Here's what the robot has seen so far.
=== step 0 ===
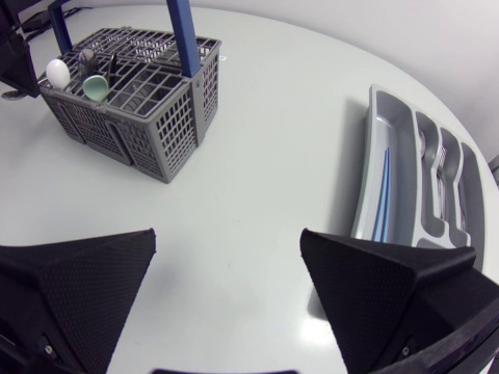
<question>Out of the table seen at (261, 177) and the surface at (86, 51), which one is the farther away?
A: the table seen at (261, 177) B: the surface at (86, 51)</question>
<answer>A: the table seen at (261, 177)</answer>
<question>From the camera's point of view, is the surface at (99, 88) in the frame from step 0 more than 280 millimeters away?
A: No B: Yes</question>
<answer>A: No</answer>
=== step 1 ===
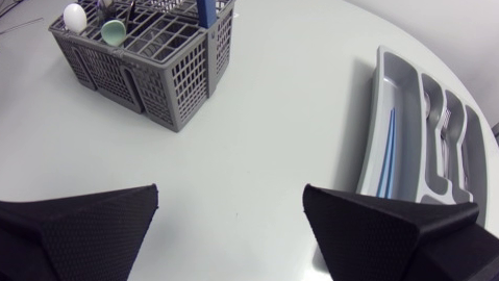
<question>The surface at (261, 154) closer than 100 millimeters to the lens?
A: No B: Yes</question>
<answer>A: No</answer>
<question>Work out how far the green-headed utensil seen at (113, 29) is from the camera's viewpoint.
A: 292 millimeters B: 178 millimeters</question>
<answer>B: 178 millimeters</answer>
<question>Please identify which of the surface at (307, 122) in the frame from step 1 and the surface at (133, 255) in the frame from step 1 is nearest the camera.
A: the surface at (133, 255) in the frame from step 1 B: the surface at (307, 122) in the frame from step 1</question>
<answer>A: the surface at (133, 255) in the frame from step 1</answer>
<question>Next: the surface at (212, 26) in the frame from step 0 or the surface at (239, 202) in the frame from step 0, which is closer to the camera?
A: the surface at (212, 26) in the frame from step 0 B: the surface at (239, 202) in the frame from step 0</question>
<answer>B: the surface at (239, 202) in the frame from step 0</answer>
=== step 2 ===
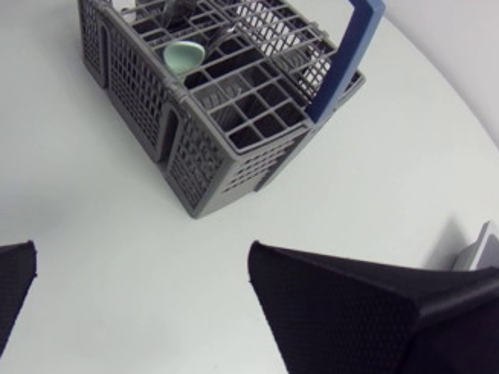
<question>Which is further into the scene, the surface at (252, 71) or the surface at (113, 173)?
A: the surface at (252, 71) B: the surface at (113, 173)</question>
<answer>B: the surface at (113, 173)</answer>
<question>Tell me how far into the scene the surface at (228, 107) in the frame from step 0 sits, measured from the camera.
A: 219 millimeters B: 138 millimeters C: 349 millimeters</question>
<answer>C: 349 millimeters</answer>
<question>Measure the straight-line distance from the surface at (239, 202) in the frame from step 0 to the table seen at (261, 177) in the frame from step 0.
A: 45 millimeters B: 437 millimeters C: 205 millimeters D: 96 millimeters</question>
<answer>A: 45 millimeters</answer>
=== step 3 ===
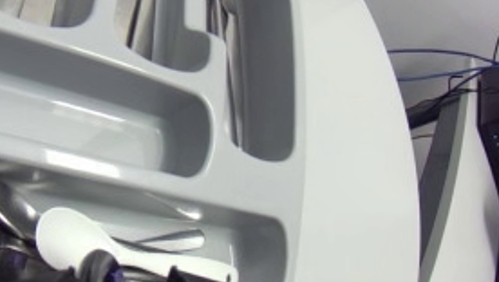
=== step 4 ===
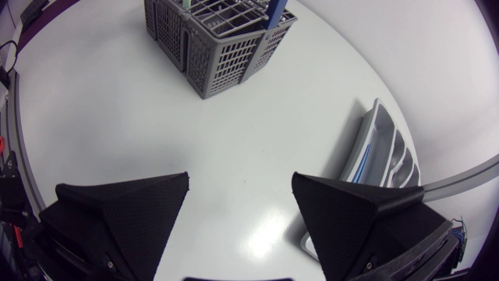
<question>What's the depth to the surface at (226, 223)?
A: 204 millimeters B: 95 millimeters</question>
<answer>A: 204 millimeters</answer>
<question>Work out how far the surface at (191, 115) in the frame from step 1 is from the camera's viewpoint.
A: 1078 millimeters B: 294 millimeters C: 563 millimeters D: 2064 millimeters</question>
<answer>B: 294 millimeters</answer>
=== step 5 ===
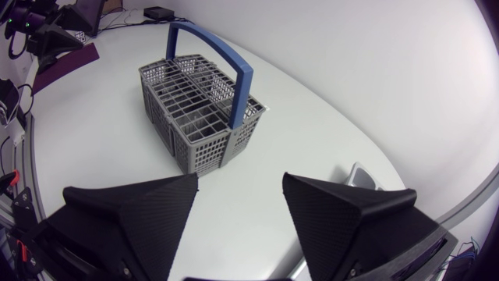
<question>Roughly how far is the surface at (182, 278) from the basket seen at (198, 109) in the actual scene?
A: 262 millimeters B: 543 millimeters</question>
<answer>A: 262 millimeters</answer>
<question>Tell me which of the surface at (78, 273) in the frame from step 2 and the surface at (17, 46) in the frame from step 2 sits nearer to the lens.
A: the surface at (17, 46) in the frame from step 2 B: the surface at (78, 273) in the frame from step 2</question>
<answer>B: the surface at (78, 273) in the frame from step 2</answer>
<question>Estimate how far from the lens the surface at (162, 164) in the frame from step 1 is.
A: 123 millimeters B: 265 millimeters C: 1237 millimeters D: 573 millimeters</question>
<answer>B: 265 millimeters</answer>
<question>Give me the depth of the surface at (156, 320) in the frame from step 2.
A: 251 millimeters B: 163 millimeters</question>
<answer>A: 251 millimeters</answer>
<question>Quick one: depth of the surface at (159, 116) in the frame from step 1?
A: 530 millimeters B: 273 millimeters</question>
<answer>B: 273 millimeters</answer>
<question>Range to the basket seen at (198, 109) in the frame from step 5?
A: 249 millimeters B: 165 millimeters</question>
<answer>A: 249 millimeters</answer>
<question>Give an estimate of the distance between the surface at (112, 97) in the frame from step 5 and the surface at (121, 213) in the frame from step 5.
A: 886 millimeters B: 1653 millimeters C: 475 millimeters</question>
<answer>C: 475 millimeters</answer>
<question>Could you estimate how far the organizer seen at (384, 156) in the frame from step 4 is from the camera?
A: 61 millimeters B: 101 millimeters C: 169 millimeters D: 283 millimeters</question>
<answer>D: 283 millimeters</answer>
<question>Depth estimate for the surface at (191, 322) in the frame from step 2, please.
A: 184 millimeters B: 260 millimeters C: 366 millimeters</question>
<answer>B: 260 millimeters</answer>
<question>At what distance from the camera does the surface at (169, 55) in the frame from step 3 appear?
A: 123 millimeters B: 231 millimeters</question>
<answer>B: 231 millimeters</answer>
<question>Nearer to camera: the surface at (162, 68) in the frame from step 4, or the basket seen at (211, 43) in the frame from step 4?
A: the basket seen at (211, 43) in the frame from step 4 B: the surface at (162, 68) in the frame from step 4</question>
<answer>A: the basket seen at (211, 43) in the frame from step 4</answer>
